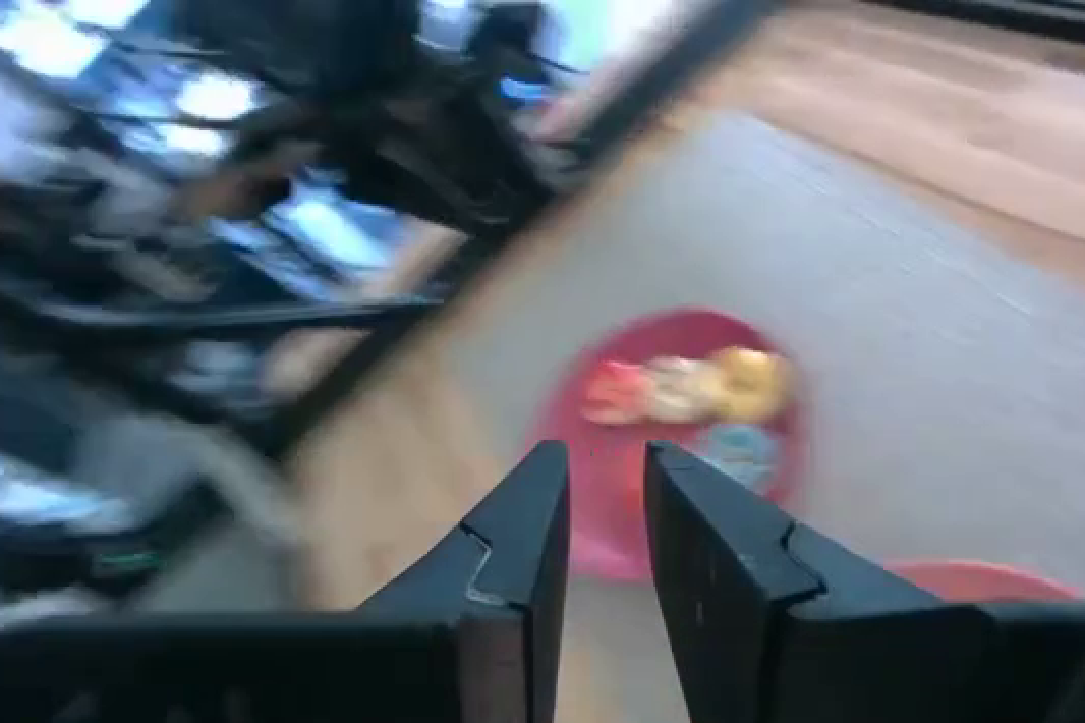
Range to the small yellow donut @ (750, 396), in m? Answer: ~0.417 meters
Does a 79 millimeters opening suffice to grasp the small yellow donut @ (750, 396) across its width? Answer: Yes
